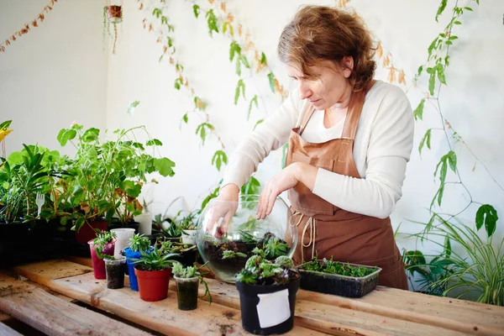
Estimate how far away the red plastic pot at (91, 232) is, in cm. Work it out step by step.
Endpoints: (76, 240), (107, 220)
Actual size ≈ 13.6 cm
Size in pixels = √((107 − 76)² + (240 − 220)²) = 37 px
Focal length ≈ 440 px
Distance = focal length × actual size / size in pixels = 440 × 13.6 / 37 = 161.7 cm
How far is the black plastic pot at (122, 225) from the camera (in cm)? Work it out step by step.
Endpoints: (109, 222), (139, 227)
Actual size ≈ 11.8 cm
Size in pixels = √((139 − 109)² + (227 − 222)²) = 30 px
Distance = focal length × actual size / size in pixels = 440 × 11.8 / 30 = 173.1 cm
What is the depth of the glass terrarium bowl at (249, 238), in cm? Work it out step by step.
Endpoints: (195, 239), (297, 238)
Actual size ≈ 27.3 cm
Size in pixels = √((297 − 195)² + (239 − 238)²) = 102 px
Distance = focal length × actual size / size in pixels = 440 × 27.3 / 102 = 117.8 cm
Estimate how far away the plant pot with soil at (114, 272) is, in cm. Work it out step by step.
Endpoints: (115, 258), (115, 289)
Actual size ≈ 8.5 cm
Size in pixels = 289 − 258 = 31 px
Distance = focal length × actual size / size in pixels = 440 × 8.5 / 31 = 120.6 cm
